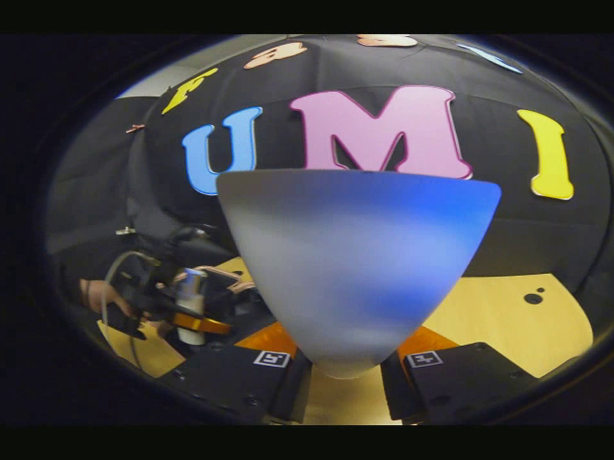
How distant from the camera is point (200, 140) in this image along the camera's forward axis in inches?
20.41

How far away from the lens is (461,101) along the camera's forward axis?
0.235 metres

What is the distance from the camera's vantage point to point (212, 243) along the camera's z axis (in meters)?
0.710

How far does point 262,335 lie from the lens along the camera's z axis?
3.96 inches

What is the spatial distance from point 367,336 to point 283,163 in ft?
1.500

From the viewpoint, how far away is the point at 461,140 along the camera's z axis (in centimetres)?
27.3

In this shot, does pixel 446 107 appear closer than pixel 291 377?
No

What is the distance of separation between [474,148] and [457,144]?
4.1cm

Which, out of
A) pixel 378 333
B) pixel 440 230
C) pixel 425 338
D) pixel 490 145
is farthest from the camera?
pixel 490 145

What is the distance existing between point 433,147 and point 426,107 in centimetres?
10.3

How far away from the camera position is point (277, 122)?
0.421m

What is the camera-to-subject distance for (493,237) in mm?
313

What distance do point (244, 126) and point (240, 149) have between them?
7.1cm

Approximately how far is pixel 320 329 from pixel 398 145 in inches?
15.64

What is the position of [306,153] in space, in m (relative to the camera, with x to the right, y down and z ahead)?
(-0.008, -0.193, 0.422)

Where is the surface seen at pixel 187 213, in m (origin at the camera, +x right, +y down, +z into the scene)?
(-0.463, -0.075, 0.672)

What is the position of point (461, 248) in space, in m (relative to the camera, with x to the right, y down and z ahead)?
(0.038, 0.005, 0.039)

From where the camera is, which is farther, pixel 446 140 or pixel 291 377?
pixel 446 140

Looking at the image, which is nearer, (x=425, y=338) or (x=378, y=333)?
(x=378, y=333)

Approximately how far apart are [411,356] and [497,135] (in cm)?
47.5

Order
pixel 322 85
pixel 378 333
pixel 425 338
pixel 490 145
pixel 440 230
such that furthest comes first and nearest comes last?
pixel 322 85
pixel 490 145
pixel 425 338
pixel 378 333
pixel 440 230

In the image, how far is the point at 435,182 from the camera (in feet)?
0.107

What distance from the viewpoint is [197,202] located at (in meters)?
0.643
